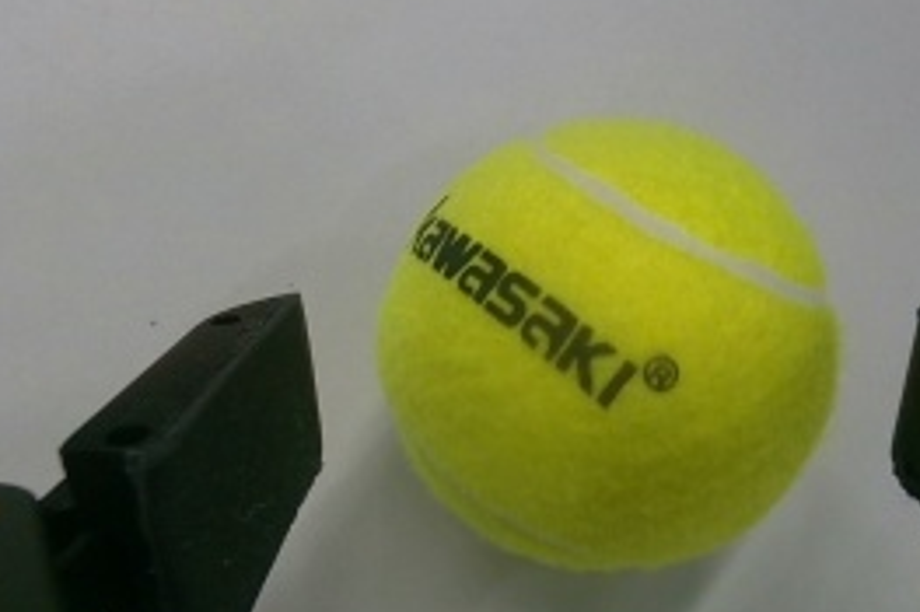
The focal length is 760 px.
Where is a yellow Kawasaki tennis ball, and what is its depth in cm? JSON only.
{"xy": [606, 326], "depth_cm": 8.6}
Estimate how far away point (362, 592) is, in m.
0.127
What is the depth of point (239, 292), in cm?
14.3
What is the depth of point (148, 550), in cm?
6.9
